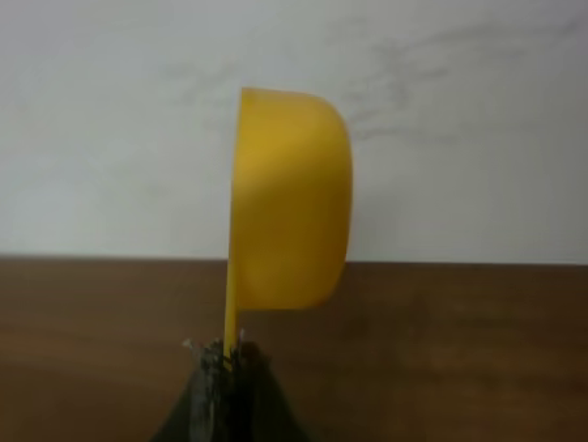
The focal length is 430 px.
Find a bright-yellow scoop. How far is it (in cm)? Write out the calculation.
Location: (292, 165)
Endpoints: (231, 220), (347, 226)
Size in the image = √((347 − 231)² + (226 − 220)²) = 116 px
Physical size ≈ 2.9 cm
Depth = focal length × physical size ÷ size in the image = 430 × 2.9 ÷ 116 = 10.8 cm
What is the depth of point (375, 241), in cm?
37.1
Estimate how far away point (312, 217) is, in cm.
10.2
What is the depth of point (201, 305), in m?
0.411
